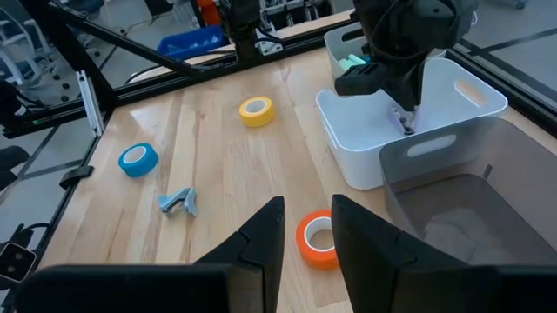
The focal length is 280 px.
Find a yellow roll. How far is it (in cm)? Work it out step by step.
Pixel: (256, 109)
Endpoints: (239, 112), (273, 112)
Size in pixels = 273 − 239 = 34 px
Actual size ≈ 6.2 cm
Distance from the camera = focal length × actual size ÷ size in pixels = 280 × 6.2 ÷ 34 = 51.1 cm
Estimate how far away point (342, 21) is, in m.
0.713
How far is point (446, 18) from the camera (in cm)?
26.8
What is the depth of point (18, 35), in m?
2.817
